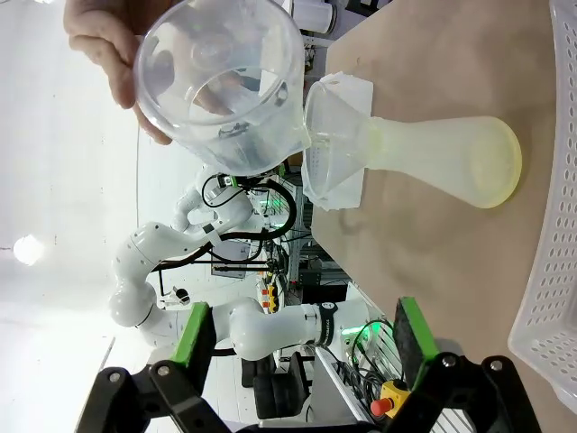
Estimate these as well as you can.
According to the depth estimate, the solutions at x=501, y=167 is 0.28 m from the camera.
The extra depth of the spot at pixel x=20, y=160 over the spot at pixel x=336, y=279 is 1.28 m.
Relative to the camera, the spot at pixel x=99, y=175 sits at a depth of 3.93 m.
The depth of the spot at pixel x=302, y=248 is 1.98 m.
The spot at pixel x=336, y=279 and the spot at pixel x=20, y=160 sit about 4.56 m from each other.
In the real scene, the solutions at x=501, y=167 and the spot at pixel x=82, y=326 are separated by 4.60 m, point to point.
